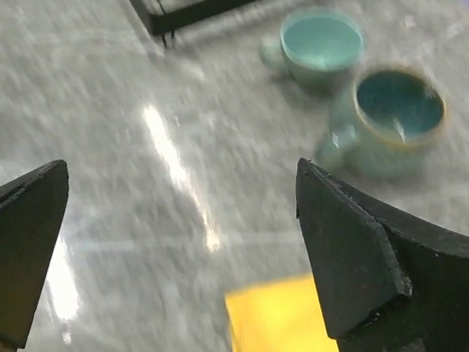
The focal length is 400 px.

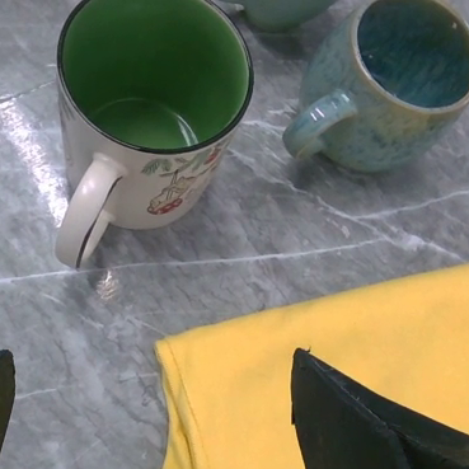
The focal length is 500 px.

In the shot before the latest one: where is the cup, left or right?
right

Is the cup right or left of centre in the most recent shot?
left

